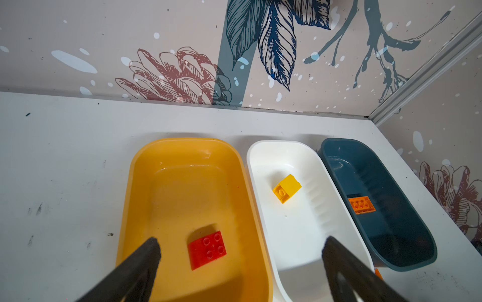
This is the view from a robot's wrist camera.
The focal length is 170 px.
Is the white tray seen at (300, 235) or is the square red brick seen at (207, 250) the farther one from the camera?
That would be the white tray.
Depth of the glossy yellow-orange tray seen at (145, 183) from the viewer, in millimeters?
Around 268 millimeters.
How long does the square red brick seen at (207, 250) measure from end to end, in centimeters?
Around 4.9 centimeters, longest side.
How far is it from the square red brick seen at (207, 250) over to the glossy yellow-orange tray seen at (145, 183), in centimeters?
13.5 centimeters or so.
